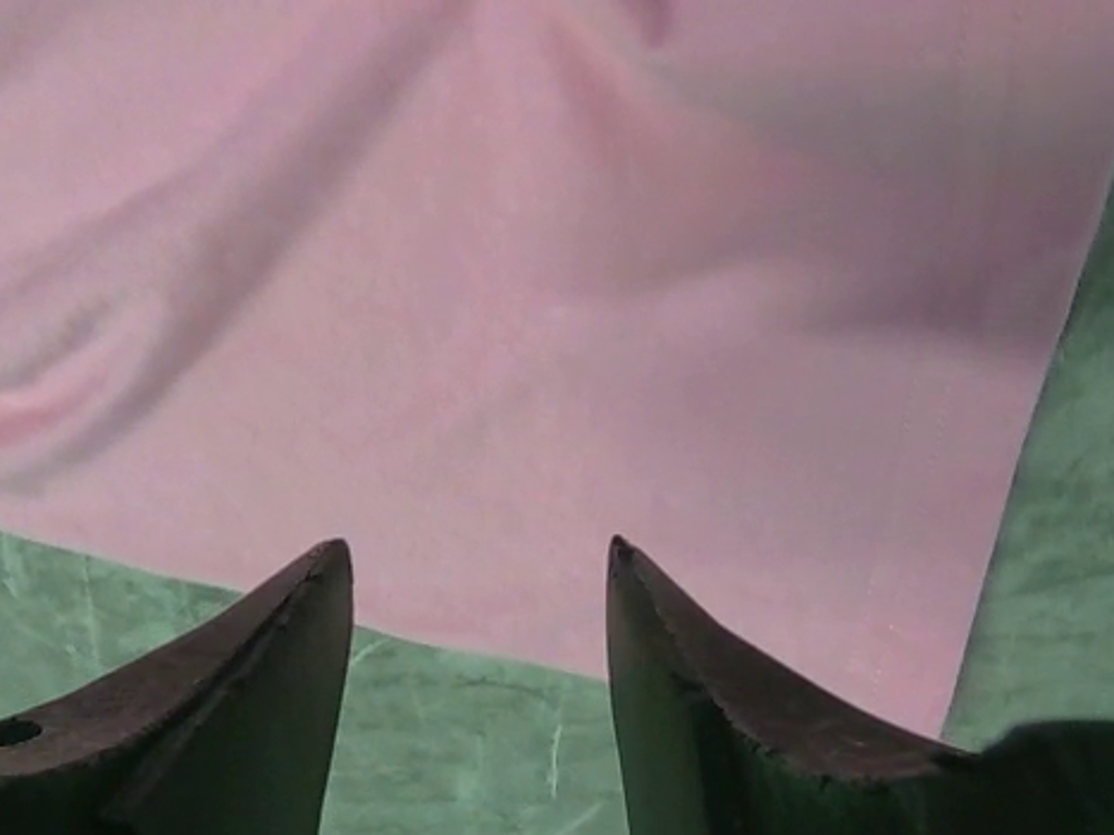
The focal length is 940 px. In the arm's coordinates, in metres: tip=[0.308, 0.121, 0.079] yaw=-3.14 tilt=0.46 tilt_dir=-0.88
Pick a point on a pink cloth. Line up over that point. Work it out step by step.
Pink cloth: pixel (189, 227)
Going straight down, the gripper lands at: (582, 383)
Error right in the image ≈ -0.093 m
Error up in the image ≈ 0.027 m
Image right, in the arm's axes = (cos(yaw), sin(yaw)) = (cos(-3.14), sin(-3.14)) = (-1.000, -0.002)
Image up, in the arm's axes = (-sin(yaw), cos(yaw)) = (0.002, -1.000)
Move = error right * image right + error up * image up = -0.093 * (-1.000, -0.002) + 0.027 * (0.002, -1.000) = (0.093, -0.027) m
Target = tip + move = (0.308, 0.121) + (0.093, -0.027) = (0.401, 0.094) m
Distance to move = sqrt(0.093^2 + (-0.027)^2) = 0.097 m
Lined up before the move (within 0.02 m)? 0.097 >= 0.02, so no
